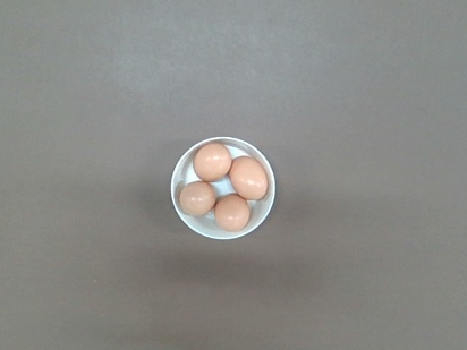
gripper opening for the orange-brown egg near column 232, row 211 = 1.7 inches
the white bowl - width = 4.7 inches
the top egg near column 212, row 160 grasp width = 1.8 inches
